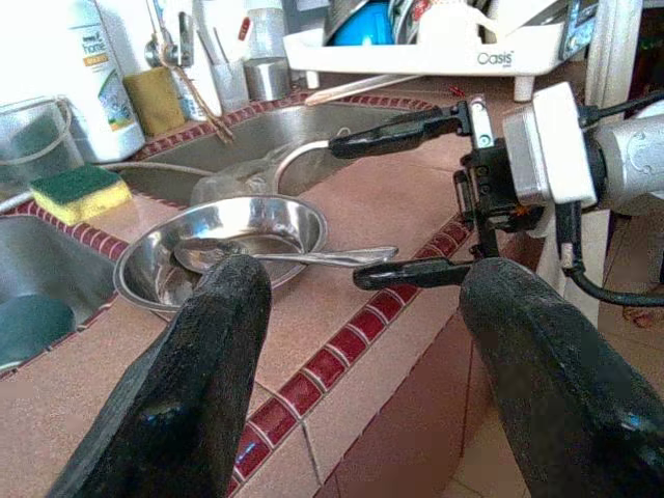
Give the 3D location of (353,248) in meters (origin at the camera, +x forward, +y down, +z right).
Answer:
(0.315, 0.002, 0.014)

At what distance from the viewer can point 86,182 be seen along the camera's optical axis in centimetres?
43.9

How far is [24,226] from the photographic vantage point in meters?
0.482

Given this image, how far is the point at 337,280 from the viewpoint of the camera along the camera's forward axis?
0.284m

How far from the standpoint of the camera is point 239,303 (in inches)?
3.18

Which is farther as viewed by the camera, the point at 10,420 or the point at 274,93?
the point at 274,93

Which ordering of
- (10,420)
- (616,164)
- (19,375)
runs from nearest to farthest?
(616,164)
(10,420)
(19,375)

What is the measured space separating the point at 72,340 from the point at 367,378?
0.189m

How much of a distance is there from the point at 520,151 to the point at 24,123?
0.530 metres

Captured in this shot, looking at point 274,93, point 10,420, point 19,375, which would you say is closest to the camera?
point 10,420

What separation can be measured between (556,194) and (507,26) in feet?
1.701

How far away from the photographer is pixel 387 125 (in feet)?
0.814

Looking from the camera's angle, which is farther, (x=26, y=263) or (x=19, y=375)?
(x=26, y=263)

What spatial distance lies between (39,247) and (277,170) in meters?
0.344

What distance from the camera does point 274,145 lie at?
788 millimetres

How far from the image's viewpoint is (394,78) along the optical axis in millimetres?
693

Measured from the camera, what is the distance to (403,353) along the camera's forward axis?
279 millimetres

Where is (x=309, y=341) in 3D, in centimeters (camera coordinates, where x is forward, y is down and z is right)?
(24.0, 5.5, -1.4)

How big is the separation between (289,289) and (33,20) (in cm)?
47.1

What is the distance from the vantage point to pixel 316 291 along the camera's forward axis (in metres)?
0.277

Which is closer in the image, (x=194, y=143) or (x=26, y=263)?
(x=26, y=263)

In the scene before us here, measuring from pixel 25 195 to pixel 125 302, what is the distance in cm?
28.8

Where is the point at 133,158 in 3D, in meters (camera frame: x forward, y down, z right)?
(0.597, -0.125, -0.287)
